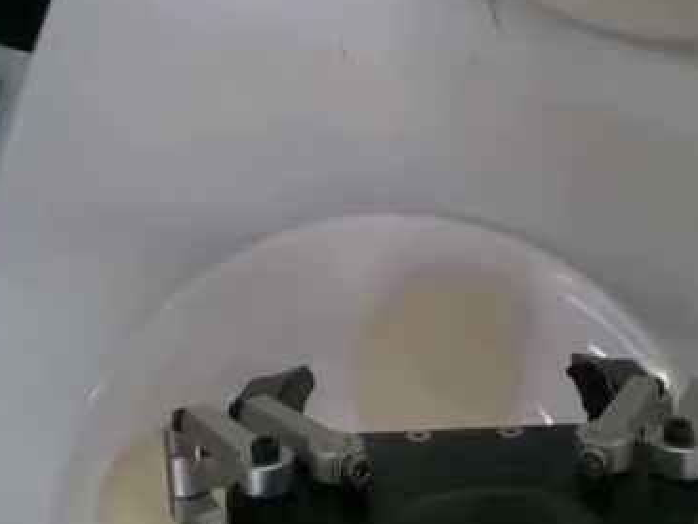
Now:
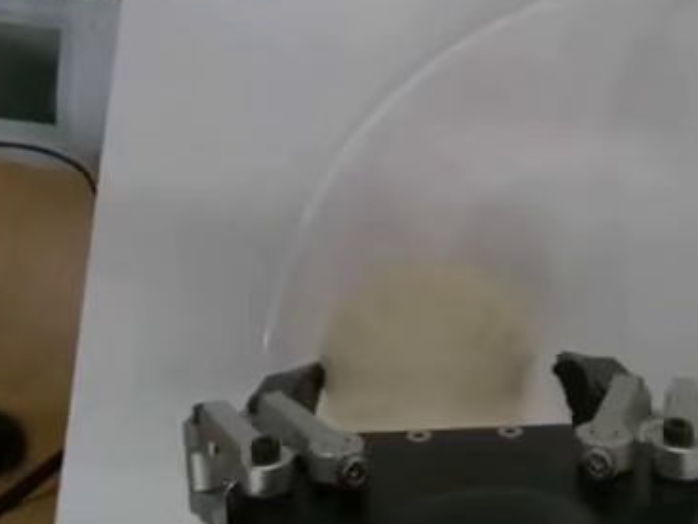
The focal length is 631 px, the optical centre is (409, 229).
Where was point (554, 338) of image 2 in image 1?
hidden
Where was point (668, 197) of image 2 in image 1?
[423, 374]
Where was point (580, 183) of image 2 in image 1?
[354, 354]
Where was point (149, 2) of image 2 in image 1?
[25, 152]
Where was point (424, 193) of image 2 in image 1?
[224, 347]
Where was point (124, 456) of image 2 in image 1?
out of view
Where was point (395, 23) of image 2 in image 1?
[227, 200]
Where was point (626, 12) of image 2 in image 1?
[403, 225]
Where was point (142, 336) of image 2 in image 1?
out of view
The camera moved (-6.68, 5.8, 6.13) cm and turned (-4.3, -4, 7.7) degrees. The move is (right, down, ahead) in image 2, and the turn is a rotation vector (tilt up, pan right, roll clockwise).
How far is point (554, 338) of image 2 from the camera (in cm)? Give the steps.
Match in image 1: hidden, so can't triangulate
Depth ≈ 25.3 cm
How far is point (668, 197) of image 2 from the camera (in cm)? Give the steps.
Match in image 1: (423, 374)
Lens distortion: small
Corrected for the turn = (423, 374) rotated by (4.3, 4, -7.7) degrees = (483, 320)
Disparity in x = 483 - 668 = -185 px
Pixels from centre = 483 - 409 = 74 px
Depth = (focal length * move right - pixels from centre * move ahead) / disparity = (631 * (-6.68) - 74 * 6.13) / (-185) = (-4215.08 - 453.62) / (-185) = -4668.7 / (-185) = 25.2 cm
